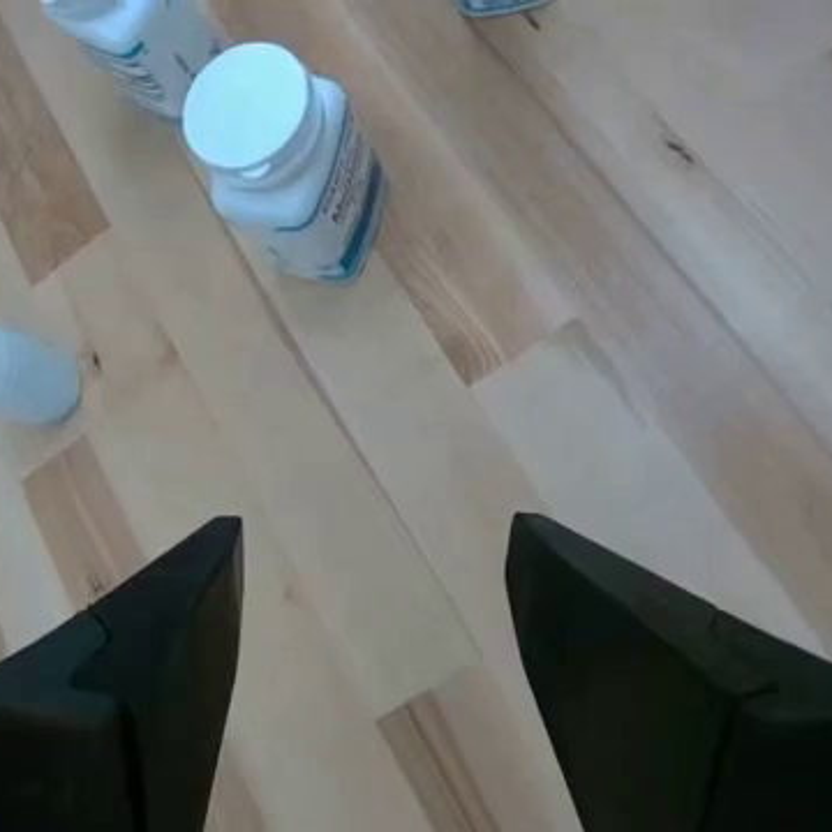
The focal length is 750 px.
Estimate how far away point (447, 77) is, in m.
0.285
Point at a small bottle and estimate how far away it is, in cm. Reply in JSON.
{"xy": [276, 137], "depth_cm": 20.9}
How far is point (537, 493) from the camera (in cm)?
25.1
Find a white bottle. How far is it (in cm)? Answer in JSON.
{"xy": [151, 42], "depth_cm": 27.2}
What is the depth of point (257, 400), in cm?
29.0
